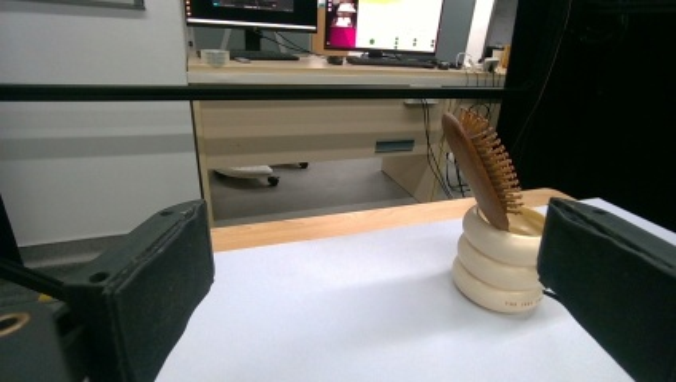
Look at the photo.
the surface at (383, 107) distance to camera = 1587mm.
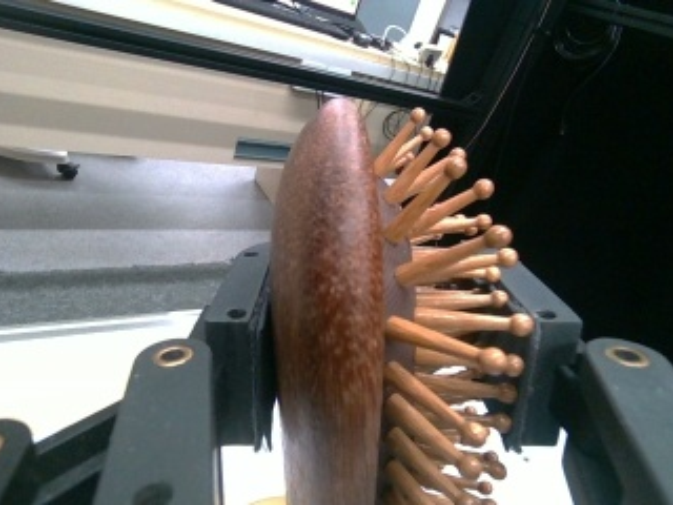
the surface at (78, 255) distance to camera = 1306mm.
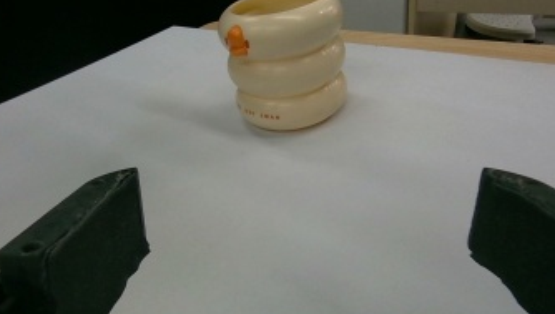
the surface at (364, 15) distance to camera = 1512mm.
